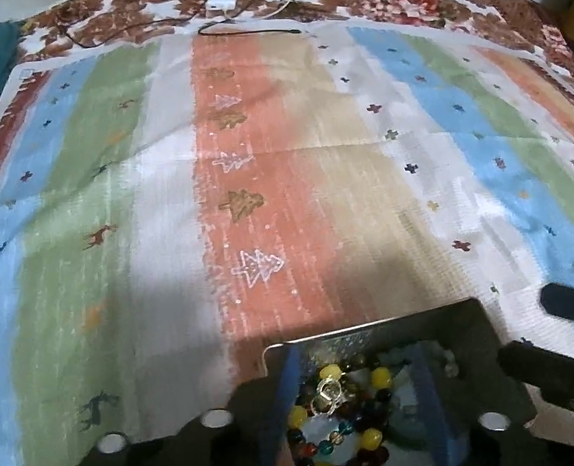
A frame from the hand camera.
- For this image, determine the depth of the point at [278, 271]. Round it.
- 29 centimetres
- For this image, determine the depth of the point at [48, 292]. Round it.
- 26 centimetres
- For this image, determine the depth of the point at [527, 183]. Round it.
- 39 centimetres
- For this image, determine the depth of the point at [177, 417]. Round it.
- 21 centimetres
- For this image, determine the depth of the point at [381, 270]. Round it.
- 29 centimetres
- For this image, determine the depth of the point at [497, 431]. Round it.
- 6 centimetres
